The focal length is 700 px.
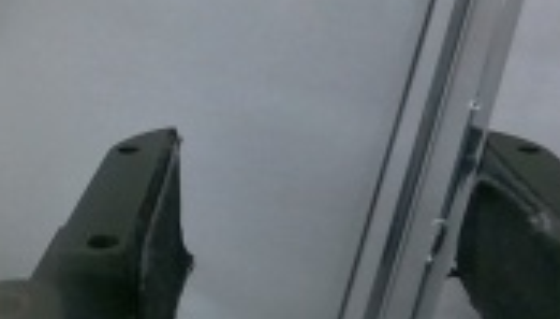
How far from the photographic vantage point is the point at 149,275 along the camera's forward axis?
0.079 m

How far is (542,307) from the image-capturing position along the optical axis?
0.082 m

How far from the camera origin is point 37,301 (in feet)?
0.225

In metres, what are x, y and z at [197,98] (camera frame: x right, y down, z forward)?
(-0.021, -0.016, 0.176)

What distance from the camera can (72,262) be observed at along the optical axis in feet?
0.240

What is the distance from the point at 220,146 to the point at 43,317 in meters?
0.109

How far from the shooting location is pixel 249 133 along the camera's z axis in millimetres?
172

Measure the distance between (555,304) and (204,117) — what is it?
111 millimetres

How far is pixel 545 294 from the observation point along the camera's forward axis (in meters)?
0.081

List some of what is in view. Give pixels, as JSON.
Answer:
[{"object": "tray wall", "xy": [455, 78]}]

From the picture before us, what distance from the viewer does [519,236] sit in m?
0.088

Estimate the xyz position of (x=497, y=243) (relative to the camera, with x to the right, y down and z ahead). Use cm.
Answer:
(2.9, 1.1, 9.3)

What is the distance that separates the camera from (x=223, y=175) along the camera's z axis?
0.562 ft
